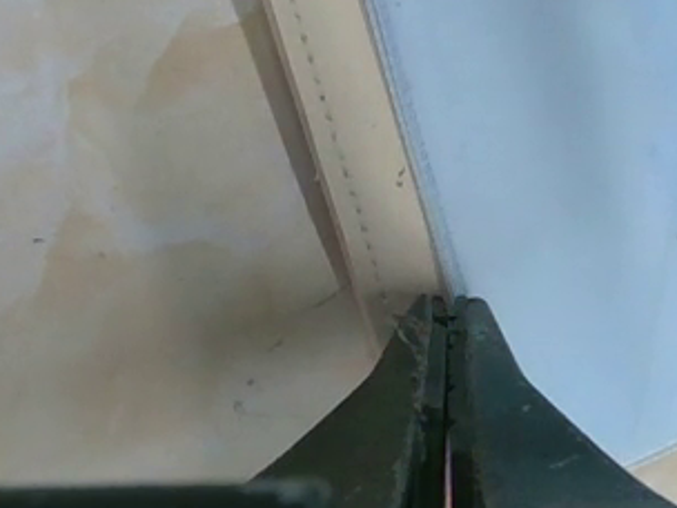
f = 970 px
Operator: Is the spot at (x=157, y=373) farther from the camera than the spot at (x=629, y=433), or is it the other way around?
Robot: the spot at (x=629, y=433)
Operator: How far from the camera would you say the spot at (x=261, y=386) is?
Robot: about 14.9 cm
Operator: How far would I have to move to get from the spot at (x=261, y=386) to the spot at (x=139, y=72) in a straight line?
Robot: about 5.0 cm
